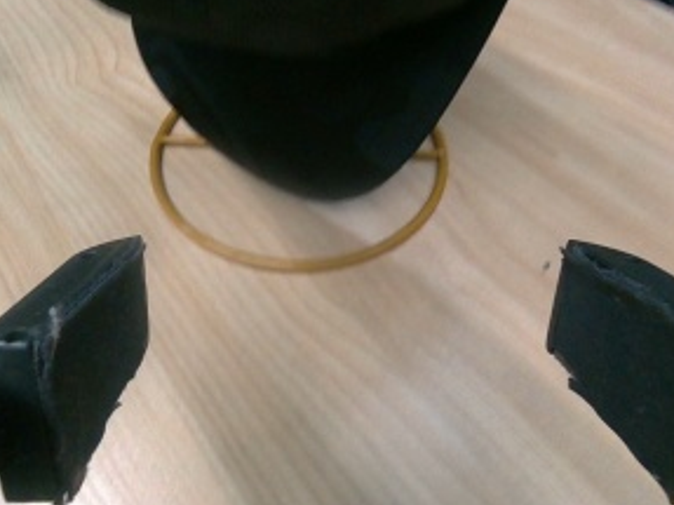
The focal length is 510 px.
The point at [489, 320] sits 0.225 m from the camera.
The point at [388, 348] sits 0.214 m from the camera.
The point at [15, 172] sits 0.259 m from the camera.
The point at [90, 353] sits 0.072 m from the camera.
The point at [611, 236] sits 0.257 m from the camera.
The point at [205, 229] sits 0.244 m from the camera.
